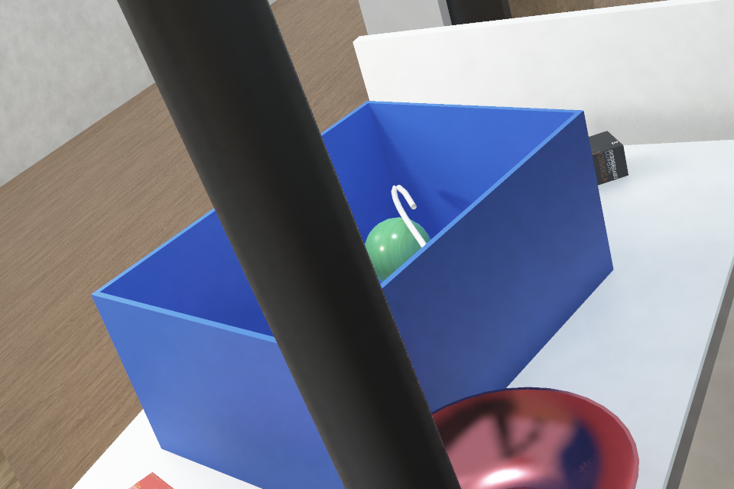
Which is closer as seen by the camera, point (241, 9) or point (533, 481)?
point (241, 9)

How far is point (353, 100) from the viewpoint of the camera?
4212 mm

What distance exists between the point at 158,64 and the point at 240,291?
1.994 ft

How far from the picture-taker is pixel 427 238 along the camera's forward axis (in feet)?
3.412

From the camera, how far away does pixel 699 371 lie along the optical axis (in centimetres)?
87.7

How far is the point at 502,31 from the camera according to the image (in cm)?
133.4

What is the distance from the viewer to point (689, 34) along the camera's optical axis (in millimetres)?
1237

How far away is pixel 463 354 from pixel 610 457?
15.2cm

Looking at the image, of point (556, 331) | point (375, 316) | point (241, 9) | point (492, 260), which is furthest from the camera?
point (556, 331)

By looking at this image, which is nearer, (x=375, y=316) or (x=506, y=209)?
(x=375, y=316)

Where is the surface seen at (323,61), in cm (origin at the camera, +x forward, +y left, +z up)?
(475.1, 19.4, 80.8)

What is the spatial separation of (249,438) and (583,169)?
0.385 meters

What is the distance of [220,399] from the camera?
859 mm

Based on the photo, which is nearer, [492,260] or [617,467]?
[617,467]

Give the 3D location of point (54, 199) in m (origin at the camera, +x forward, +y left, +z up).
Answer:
(4.140, 1.201, 0.172)

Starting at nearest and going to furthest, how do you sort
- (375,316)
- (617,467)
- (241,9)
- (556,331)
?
(241,9) → (375,316) → (617,467) → (556,331)

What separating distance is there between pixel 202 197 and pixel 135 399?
1181 millimetres

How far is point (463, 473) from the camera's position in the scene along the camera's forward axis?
826 millimetres

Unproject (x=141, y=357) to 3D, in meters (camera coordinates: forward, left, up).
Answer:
(0.910, 0.191, -0.095)

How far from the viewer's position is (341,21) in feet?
17.132

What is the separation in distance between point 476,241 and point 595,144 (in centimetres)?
39.2

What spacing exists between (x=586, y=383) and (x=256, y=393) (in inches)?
11.06

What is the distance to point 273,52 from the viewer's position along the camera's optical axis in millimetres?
438
